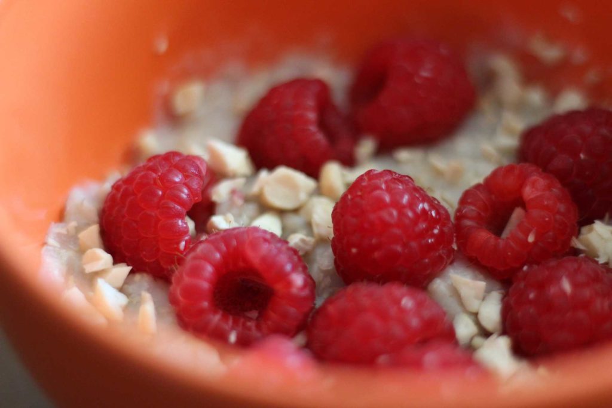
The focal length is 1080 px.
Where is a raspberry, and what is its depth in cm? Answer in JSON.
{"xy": [375, 324], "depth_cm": 14.7}
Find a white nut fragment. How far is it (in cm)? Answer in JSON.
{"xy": [286, 189], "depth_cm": 18.4}
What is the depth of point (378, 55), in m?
0.199
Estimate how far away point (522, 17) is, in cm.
19.7
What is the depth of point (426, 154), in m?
0.197
